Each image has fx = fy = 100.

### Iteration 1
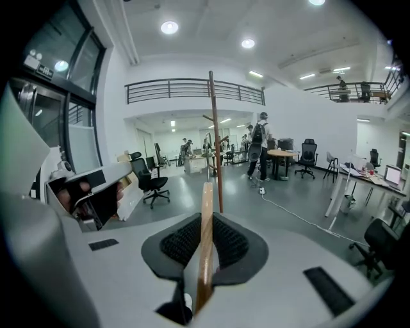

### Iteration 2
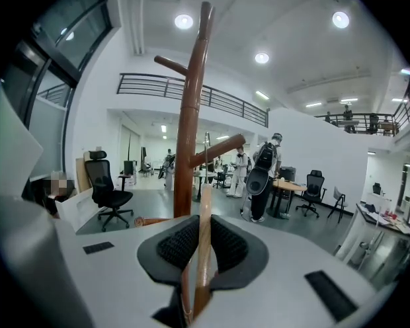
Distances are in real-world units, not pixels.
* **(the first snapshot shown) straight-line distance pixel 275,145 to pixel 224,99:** 3.13 metres
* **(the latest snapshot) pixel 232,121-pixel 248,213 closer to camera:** Pixel 248,213
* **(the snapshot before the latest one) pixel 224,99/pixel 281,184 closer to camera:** Pixel 281,184
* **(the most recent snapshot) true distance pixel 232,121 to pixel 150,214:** 4.20 metres
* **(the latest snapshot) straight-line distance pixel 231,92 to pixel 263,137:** 2.83 metres
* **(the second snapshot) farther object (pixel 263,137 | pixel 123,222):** Pixel 263,137
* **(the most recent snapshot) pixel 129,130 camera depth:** 4.52 metres
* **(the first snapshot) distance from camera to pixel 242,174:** 3.47 metres
